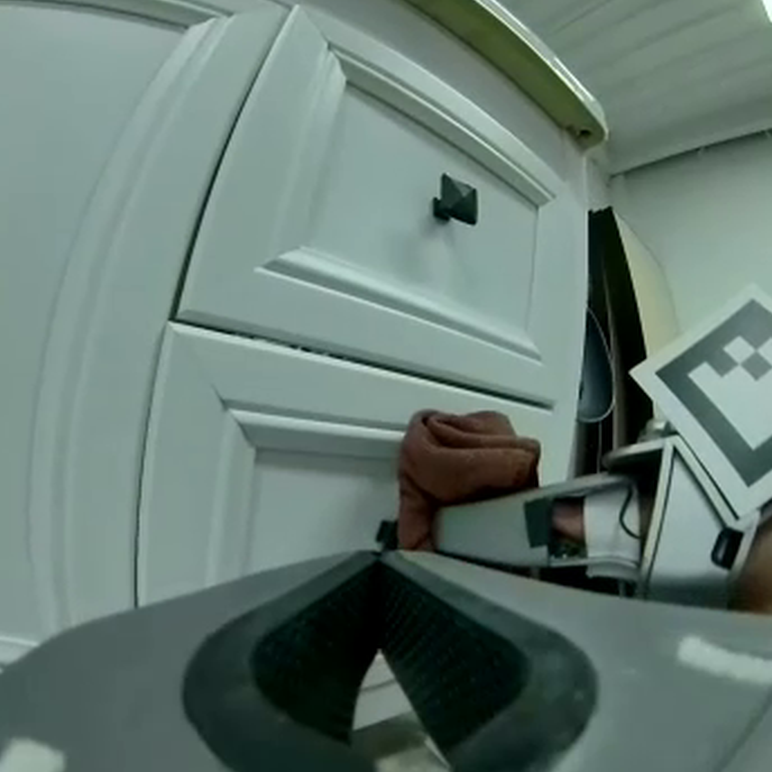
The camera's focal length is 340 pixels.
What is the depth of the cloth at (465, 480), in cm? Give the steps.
Physical span ≈ 6.8 cm
Edges: (400, 480), (537, 480)
Span in the image = 537 - 400 = 137 px
Depth = focal length × physical span / span in the image = 340 × 6.8 / 137 = 16.9 cm
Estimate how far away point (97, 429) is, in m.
0.12
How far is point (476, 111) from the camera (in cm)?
22.1
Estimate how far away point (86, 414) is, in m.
0.12
